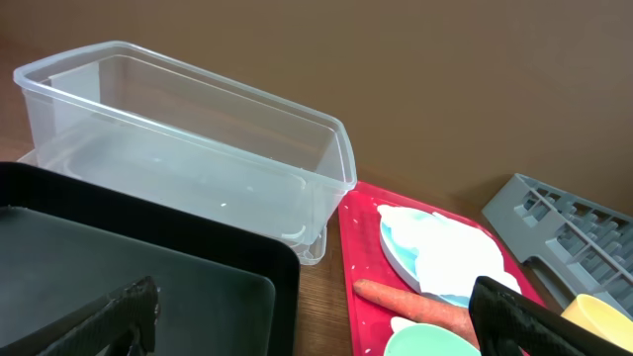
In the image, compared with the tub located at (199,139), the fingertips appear lower.
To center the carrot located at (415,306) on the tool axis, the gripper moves 10 cm right and 18 cm down.
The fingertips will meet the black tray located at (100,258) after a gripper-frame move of 18 cm left, 10 cm down and 14 cm forward.
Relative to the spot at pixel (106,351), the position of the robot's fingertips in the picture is higher.
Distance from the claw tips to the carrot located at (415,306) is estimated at 26 cm.
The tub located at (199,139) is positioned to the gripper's left.
